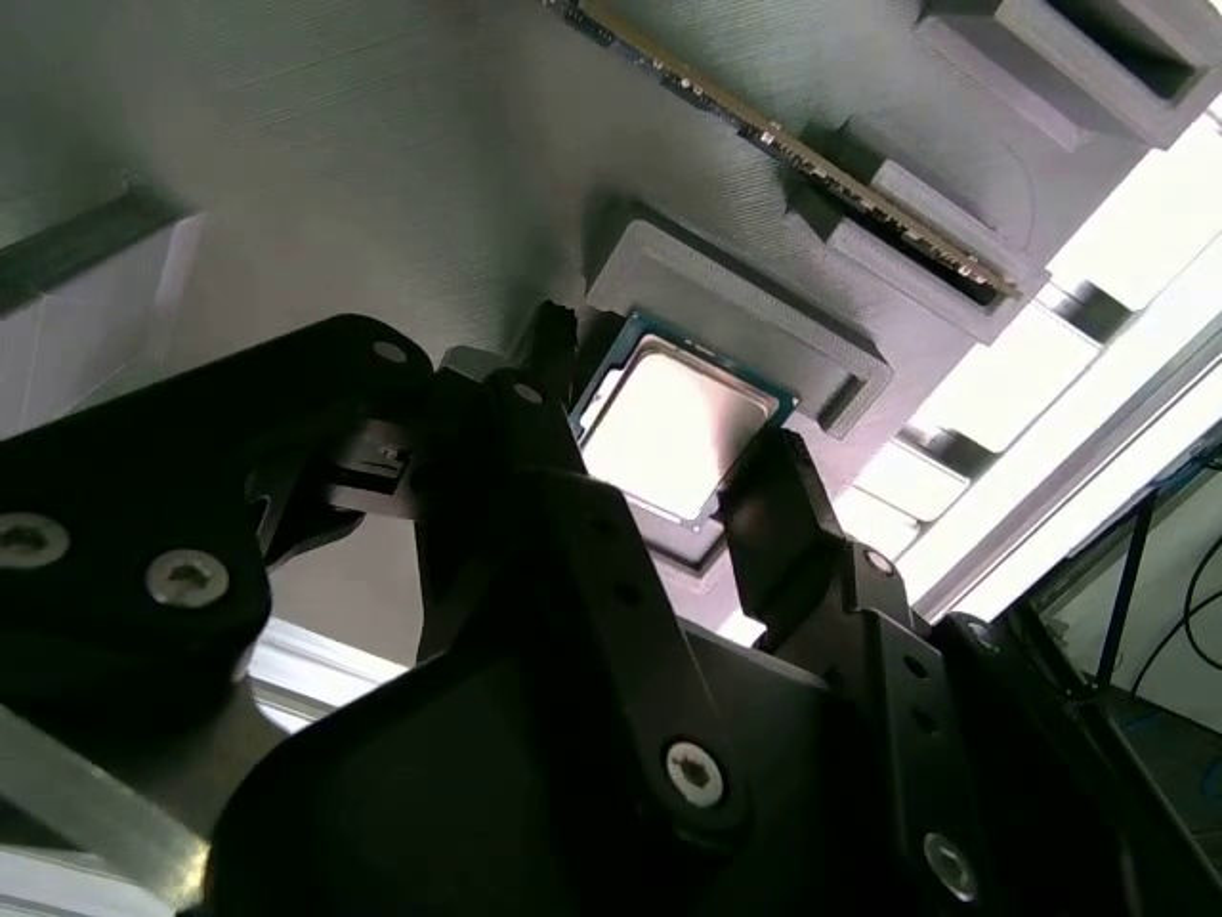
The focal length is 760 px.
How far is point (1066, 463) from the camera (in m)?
0.18
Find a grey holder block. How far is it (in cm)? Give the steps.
Position in the image: (659, 268)
Edge pixels: (726, 356), (767, 281)
Span in the image = √((767 - 726)² + (356 - 281)²) = 85 px
Real span ≈ 1.6 cm
Distance from the camera = focal length × real span / span in the image = 760 × 1.6 / 85 = 14.3 cm
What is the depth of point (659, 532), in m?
0.17
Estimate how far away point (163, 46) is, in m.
0.12
